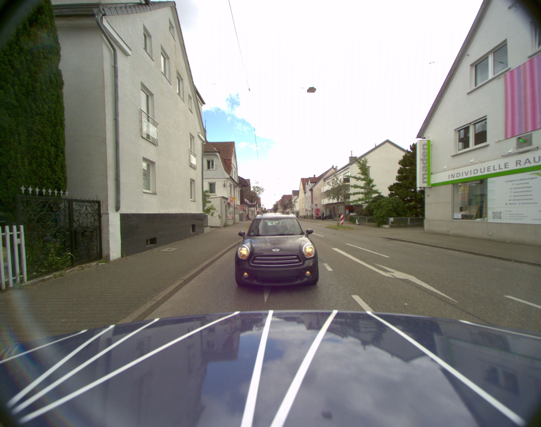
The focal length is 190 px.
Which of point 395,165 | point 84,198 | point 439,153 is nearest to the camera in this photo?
point 84,198

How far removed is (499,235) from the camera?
885 cm

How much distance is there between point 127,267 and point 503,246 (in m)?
14.7

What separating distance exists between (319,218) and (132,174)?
3906cm

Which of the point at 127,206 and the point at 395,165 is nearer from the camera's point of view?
the point at 127,206

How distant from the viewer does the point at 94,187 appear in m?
5.66

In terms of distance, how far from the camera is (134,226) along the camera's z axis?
693 cm

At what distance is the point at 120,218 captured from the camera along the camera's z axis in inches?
246

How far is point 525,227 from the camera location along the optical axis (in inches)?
314

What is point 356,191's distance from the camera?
30.3 meters

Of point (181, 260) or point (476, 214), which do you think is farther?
point (476, 214)

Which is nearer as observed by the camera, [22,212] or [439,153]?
[22,212]

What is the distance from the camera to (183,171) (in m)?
11.1

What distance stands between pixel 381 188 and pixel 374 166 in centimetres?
353

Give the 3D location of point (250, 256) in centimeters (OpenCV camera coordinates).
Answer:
(-43, 83, 380)

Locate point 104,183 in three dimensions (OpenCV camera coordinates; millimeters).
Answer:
(-5008, -960, 5693)

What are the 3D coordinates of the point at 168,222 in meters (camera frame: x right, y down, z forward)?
(-5.01, 0.33, 9.24)

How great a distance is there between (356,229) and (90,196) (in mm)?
17902

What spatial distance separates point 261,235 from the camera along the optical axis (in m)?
5.79

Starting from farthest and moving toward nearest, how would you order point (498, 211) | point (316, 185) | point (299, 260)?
point (316, 185)
point (498, 211)
point (299, 260)

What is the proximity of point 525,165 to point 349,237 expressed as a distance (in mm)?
8074

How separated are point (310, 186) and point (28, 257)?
48313 millimetres

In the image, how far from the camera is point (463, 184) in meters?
12.4
